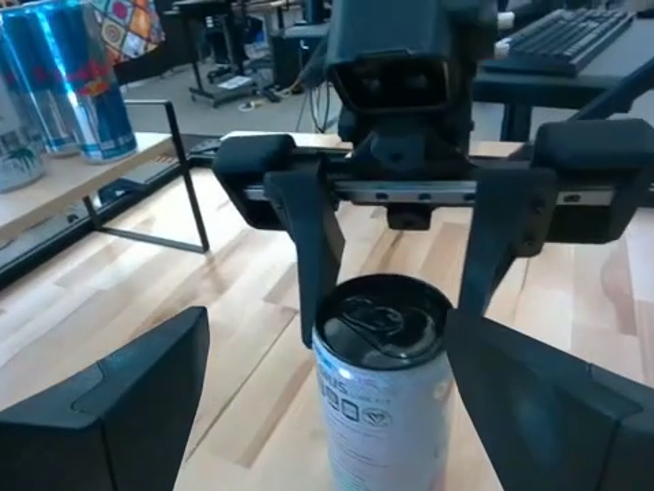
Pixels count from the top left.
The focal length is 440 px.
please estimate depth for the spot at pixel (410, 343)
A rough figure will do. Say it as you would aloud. Sixteen centimetres.
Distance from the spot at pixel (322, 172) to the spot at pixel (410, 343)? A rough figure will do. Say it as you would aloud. Nine centimetres.
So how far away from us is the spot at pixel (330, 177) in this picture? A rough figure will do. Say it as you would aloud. Twenty-one centimetres.
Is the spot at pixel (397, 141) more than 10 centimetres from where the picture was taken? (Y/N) Y.
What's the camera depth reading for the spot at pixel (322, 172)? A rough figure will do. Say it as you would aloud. Twenty-one centimetres.
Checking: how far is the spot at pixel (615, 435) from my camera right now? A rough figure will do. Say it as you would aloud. Six centimetres.
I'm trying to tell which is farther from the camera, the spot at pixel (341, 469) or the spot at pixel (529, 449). The spot at pixel (341, 469).
